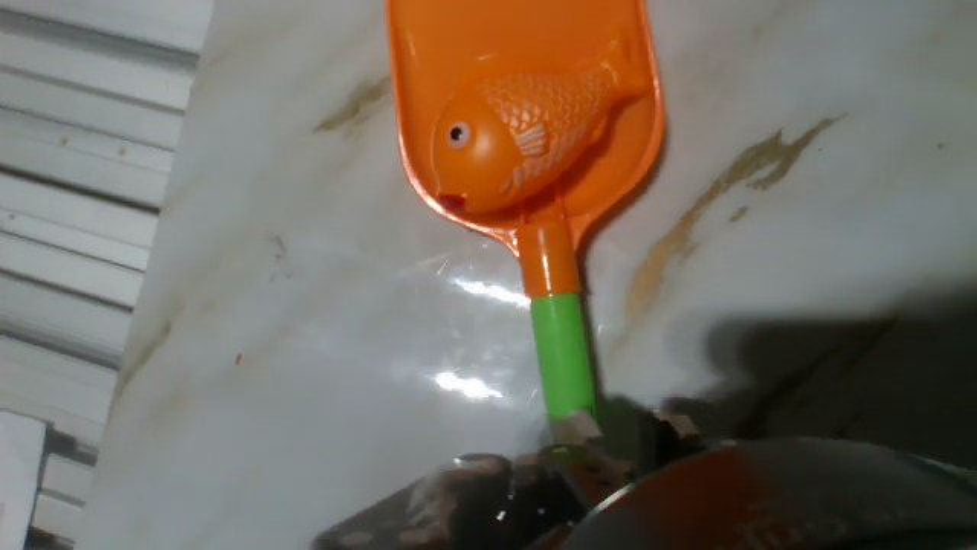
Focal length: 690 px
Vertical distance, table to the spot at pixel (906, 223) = 0.0 centimetres
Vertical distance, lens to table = 29.0 centimetres
